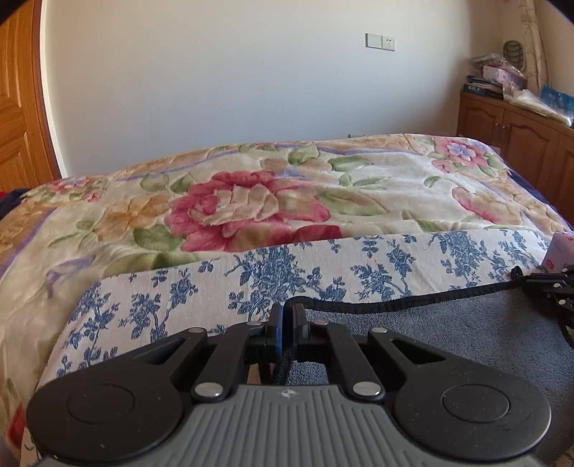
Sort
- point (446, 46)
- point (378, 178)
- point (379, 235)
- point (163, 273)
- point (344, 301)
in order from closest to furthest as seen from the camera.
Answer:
point (344, 301), point (163, 273), point (379, 235), point (378, 178), point (446, 46)

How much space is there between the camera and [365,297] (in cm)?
22.8

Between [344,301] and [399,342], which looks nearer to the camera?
[399,342]

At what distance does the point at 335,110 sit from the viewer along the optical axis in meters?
1.25

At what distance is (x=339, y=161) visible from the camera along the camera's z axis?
0.56 meters

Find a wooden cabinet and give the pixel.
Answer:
(517, 132)

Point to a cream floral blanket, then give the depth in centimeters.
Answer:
[251, 201], 42.8 centimeters

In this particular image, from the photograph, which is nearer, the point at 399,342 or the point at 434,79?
the point at 399,342

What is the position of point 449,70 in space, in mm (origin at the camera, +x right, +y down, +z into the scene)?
(950, -1058, 1107)

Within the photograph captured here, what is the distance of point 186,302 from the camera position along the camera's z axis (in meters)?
0.23

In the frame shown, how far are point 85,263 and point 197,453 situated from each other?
0.38m

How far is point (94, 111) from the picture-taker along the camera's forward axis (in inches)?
40.46

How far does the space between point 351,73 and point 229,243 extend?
4.139 ft

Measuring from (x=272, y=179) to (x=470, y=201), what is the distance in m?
0.38

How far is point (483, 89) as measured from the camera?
3.300 ft

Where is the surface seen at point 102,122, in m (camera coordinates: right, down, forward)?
(-1.028, -0.697, 1.079)

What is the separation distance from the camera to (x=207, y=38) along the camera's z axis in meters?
0.94

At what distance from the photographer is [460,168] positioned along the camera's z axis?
21.76 inches

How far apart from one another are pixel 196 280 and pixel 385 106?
4.689ft
